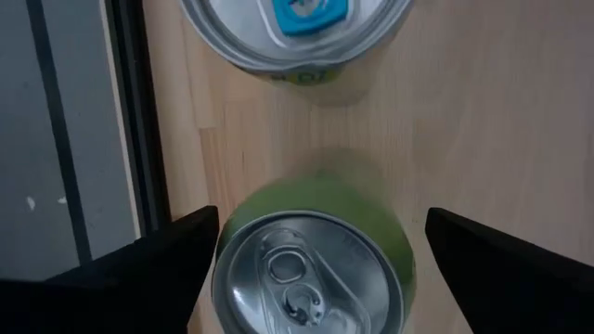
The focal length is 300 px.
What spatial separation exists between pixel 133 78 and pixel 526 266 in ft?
0.891

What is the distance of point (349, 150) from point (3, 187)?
1.711 meters

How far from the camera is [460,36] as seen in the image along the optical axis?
0.541ft

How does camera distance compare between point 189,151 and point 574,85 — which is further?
point 189,151

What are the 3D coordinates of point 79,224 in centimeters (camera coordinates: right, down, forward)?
(-90.0, 22.2, 121.7)

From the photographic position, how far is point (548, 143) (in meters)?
0.166

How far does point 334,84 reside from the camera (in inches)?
7.16

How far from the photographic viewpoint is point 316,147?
19.3cm

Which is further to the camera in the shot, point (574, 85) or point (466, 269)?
point (574, 85)

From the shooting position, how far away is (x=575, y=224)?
0.170 meters

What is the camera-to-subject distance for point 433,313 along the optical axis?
0.192 m

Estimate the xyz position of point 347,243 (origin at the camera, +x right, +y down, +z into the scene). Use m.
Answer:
(0.013, 0.020, 0.081)

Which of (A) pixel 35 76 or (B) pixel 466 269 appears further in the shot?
(A) pixel 35 76

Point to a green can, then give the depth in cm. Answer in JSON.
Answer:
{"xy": [306, 270], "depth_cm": 8.1}

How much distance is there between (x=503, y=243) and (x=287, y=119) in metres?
0.177

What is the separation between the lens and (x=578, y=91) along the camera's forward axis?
160 millimetres

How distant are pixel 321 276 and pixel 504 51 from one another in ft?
0.536

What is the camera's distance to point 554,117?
164mm
